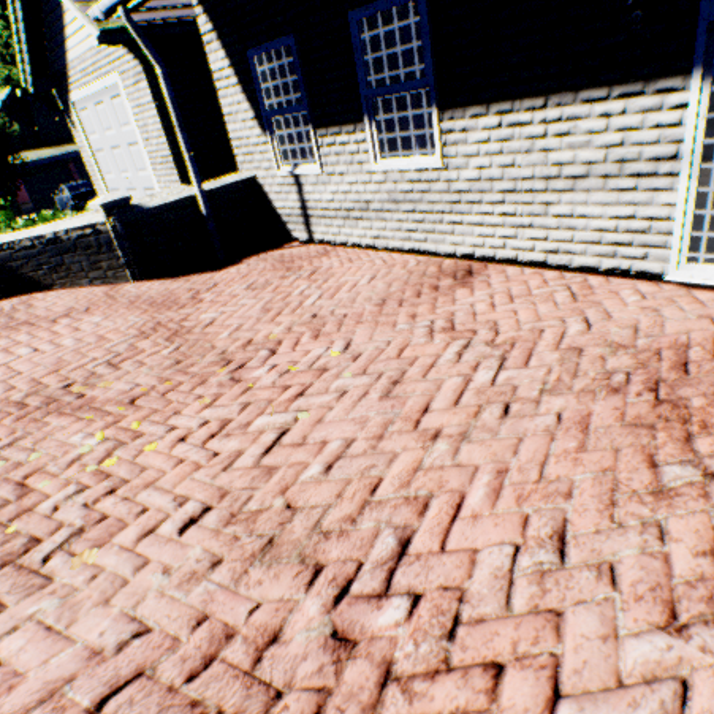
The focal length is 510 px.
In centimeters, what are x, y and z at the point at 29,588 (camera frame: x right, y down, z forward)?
(-162, 114, 242)

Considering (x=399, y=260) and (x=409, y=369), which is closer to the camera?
(x=409, y=369)

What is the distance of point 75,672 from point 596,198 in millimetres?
4895

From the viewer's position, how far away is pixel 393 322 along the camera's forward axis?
4.66 meters

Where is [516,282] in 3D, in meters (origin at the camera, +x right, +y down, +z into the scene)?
(1.57, -0.73, 5.06)

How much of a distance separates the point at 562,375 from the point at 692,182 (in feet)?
6.44

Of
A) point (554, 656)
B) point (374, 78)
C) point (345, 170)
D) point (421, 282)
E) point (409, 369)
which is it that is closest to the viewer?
point (554, 656)

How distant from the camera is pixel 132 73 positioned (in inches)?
370

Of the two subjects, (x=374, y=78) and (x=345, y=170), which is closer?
(x=374, y=78)

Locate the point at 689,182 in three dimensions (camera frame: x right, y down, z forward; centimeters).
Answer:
(255, -133, 402)

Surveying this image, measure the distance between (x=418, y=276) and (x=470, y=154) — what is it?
132cm

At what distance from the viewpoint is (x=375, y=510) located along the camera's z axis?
2602mm

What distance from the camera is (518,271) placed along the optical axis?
533cm

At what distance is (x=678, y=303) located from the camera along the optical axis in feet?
13.6

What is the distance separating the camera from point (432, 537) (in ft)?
7.86

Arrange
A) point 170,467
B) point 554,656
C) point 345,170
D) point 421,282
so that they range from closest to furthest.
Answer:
point 554,656 < point 170,467 < point 421,282 < point 345,170

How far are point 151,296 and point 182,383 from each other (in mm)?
2725

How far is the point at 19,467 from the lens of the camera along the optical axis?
335 cm

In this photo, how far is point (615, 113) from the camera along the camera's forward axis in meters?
4.15

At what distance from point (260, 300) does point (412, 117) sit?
273 cm

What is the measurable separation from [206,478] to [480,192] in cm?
398

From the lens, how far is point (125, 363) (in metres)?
4.69

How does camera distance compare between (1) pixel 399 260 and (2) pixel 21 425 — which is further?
(1) pixel 399 260
